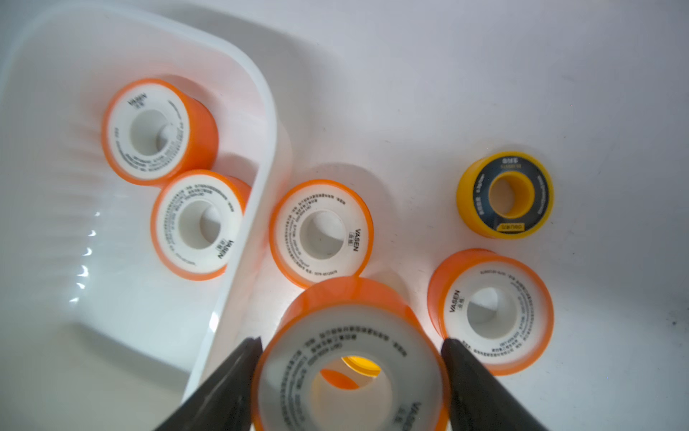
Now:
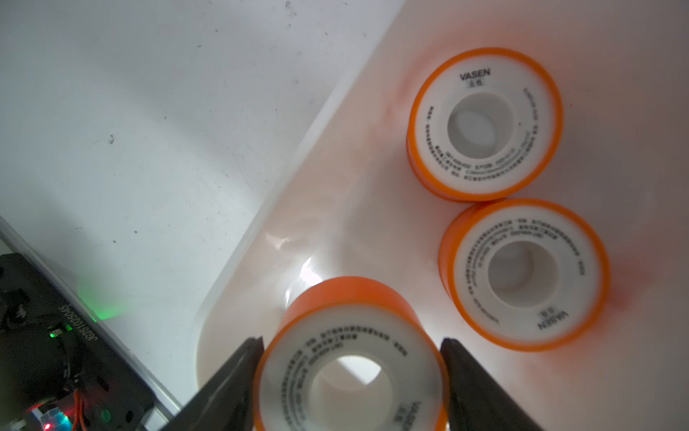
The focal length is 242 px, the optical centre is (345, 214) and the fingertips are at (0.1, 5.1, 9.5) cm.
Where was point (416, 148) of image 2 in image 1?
[114, 160]
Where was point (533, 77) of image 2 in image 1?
[171, 92]
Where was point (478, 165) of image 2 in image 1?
[155, 159]
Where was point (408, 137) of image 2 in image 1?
[106, 153]
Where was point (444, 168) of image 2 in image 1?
[135, 168]
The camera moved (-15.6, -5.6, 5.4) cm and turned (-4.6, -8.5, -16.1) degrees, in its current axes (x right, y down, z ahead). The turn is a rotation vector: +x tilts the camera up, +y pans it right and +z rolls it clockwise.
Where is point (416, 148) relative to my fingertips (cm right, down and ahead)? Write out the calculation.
In image 1: (114, 160)
Lens distortion: small
With the camera's turn undone = (114, 160) rotated by (4.6, 8.5, 16.1) degrees = (192, 94)
Shift in x = 192 - 416 = -224 px
Pixels from centre = 192 - 345 = -153 px
Depth = (focal length · move right - pixels from centre · move ahead) / shift = (242 · (-15.6) - (-153) · 5.4) / (-224) = (-3775.2 - (-826.2)) / (-224) = -2949 / (-224) = 13.2 cm
Right of the camera ≈ 3.8 cm
Down from the camera ≈ -3.4 cm
From the fingertips = (right, down, depth) - fingertips = (3.8, -3.4, 13.2) - (0.1, 5.1, 9.5) = (3.7, -8.5, 3.7) cm
Is that point where the fingertips would close? no
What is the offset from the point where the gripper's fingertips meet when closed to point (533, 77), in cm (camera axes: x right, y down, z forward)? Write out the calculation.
In image 1: (171, 92)
Lens distortion: small
With the camera's turn undone = (171, 92) rotated by (4.6, 8.5, 16.1) degrees = (254, 40)
Shift in x = 254 - 533 = -279 px
Pixels from centre = 254 - 345 = -91 px
Depth = (focal length · move right - pixels from centre · move ahead) / shift = (242 · (-15.6) - (-91) · 5.4) / (-279) = (-3775.2 - (-491.4)) / (-279) = -3283.8 / (-279) = 11.8 cm
Right of the camera ≈ 9.2 cm
Down from the camera ≈ -6.2 cm
From the fingertips = (right, down, depth) - fingertips = (9.2, -6.2, 11.8) - (0.1, 5.1, 9.5) = (9.1, -11.3, 2.3) cm
Is that point where the fingertips would close? no
